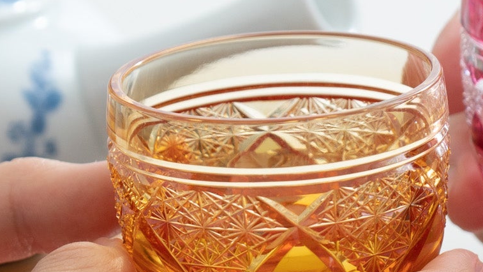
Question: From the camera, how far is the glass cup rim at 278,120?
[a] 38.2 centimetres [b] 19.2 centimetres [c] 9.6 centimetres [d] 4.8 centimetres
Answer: a

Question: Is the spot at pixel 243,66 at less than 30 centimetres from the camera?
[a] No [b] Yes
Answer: a

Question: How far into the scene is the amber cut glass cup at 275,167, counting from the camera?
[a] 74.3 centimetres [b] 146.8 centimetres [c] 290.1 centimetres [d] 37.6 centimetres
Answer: d

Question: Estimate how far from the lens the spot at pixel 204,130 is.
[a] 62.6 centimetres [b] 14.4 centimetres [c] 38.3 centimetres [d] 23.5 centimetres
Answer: c

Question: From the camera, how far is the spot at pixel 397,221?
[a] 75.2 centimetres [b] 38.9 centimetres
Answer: b

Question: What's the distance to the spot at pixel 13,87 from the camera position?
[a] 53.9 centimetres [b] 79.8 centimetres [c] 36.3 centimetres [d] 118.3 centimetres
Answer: a

